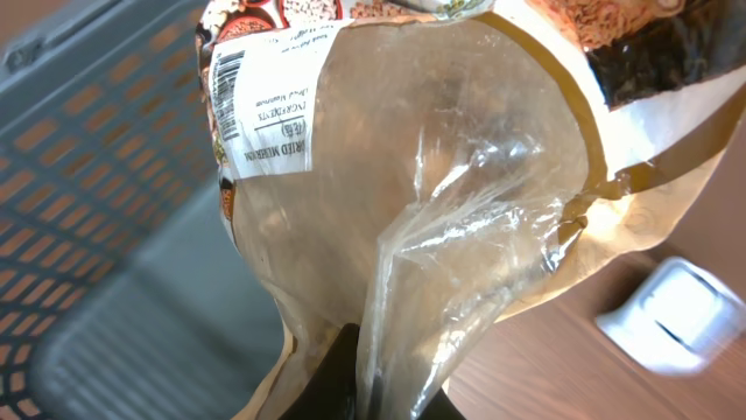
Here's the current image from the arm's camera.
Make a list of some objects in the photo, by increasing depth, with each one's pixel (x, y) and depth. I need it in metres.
gray plastic basket: [107, 167], 0.317 m
white plastic container: [680, 320], 0.472 m

